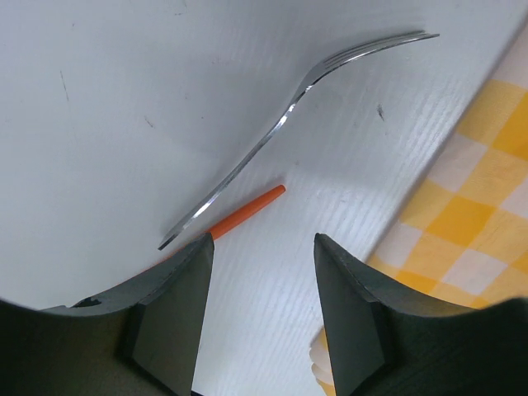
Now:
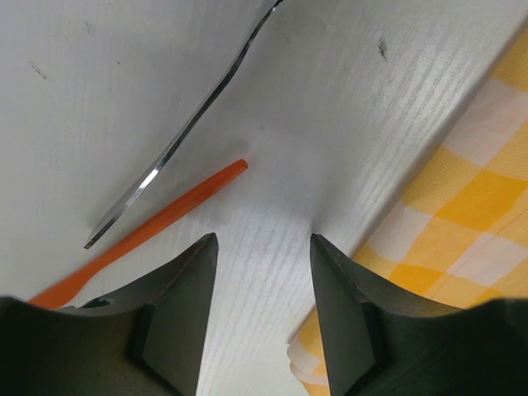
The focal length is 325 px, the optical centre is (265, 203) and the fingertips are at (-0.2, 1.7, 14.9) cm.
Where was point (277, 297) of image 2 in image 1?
[303, 301]
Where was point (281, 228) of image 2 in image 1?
[308, 240]
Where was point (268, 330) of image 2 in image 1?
[294, 332]
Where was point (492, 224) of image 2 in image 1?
[471, 241]
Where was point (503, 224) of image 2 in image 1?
[481, 242]
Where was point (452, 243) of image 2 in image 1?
[442, 256]
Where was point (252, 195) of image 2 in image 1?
[287, 212]
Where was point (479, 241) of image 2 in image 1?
[464, 255]
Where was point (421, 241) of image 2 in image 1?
[417, 252]
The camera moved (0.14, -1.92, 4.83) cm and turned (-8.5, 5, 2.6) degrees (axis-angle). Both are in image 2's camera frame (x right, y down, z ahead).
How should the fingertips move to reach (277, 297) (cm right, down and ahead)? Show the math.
Match in image 1: (303, 301)
Lens distortion: small
Without the rotation = (303, 301) rotated by (8.5, -5, -2.6) degrees = (277, 249)
Parallax in y = 249 - 297 = -48 px
Pixels from centre = 249 - 203 = 46 px
Depth = (focal length × move down - pixels from centre × move ahead) / parallax = (325 × (-1.92) - 46 × 4.83) / (-48) = (-624 - 222.18) / (-48) = -846.18 / (-48) = 17.6 cm
Right of the camera = (x - centre x) × depth / focal length = (277 - 265) × 17.6 / 325 = 0.6 cm
Down from the camera = (y - centre y) × depth / focal length = (297 - 203) × 17.6 / 325 = 5.1 cm
From the fingertips = (right, down, depth) - fingertips = (0.6, 5.1, 17.6) - (-0.2, 1.7, 14.9) = (0.8, 3.4, 2.7) cm
Would closing now pinch that exact spot? no
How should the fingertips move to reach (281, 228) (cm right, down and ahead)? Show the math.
Match in image 1: (308, 240)
Lens distortion: small
Without the rotation = (308, 240) rotated by (8.5, -5, -2.6) degrees = (280, 190)
Parallax in y = 190 - 228 = -38 px
Pixels from centre = 190 - 203 = -13 px
Depth = (focal length × move down - pixels from centre × move ahead) / parallax = (325 × (-1.92) - (-13) × 4.83) / (-38) = (-624 - (-62.79)) / (-38) = -561.21 / (-38) = 14.8 cm
Right of the camera = (x - centre x) × depth / focal length = (281 - 265) × 14.8 / 325 = 0.7 cm
Down from the camera = (y - centre y) × depth / focal length = (228 - 203) × 14.8 / 325 = 1.1 cm
From the fingertips = (right, down, depth) - fingertips = (0.7, 1.1, 14.8) - (-0.2, 1.7, 14.9) = (0.9, -0.6, -0.1) cm
Would closing now pinch that exact spot? yes
